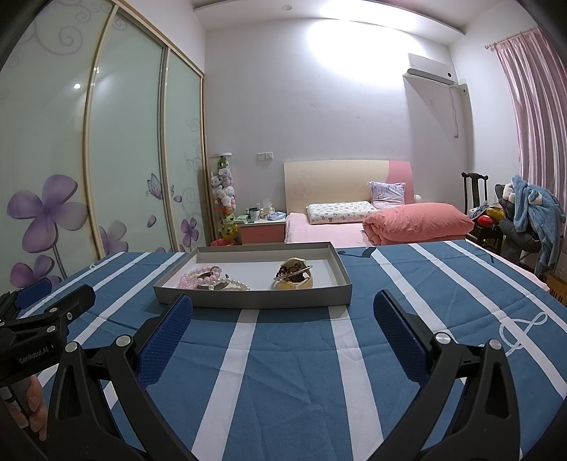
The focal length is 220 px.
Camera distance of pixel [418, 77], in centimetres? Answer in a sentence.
Measured from the camera, pixel [418, 77] is 189.7 cm away.
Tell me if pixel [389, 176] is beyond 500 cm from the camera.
no
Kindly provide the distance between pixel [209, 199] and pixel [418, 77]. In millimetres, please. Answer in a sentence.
The vector from pixel [209, 199] to pixel [418, 77] has a length of 3091 mm.
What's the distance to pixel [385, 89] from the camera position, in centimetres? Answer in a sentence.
Pixel [385, 89] appears at a camera distance of 200.9 cm.
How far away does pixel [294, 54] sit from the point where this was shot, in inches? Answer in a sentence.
From the lens, pixel [294, 54] is about 77.4 in away.
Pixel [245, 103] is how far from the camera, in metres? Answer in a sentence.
Pixel [245, 103] is at a depth of 2.152 m.
